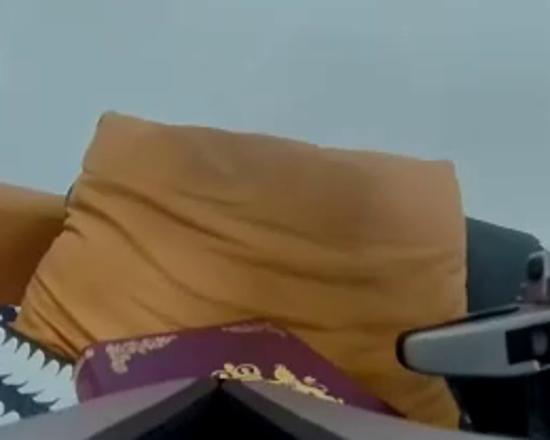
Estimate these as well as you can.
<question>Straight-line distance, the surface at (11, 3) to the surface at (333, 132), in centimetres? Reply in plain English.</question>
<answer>As the crow flies, the surface at (11, 3) to the surface at (333, 132) is 104.4 centimetres.</answer>
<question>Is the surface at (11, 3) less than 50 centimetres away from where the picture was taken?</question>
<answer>No.</answer>
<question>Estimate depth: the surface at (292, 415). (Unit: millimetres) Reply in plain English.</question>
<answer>In this image, the depth of the surface at (292, 415) is roughly 81 millimetres.</answer>
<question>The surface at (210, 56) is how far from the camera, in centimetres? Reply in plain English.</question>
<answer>The camera sees the surface at (210, 56) at a depth of 70.4 centimetres.</answer>
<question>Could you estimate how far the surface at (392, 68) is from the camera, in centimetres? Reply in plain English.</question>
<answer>Looking through the camera, the surface at (392, 68) is about 68.6 centimetres away.</answer>
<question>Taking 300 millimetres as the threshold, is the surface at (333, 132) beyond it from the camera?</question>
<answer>Yes.</answer>
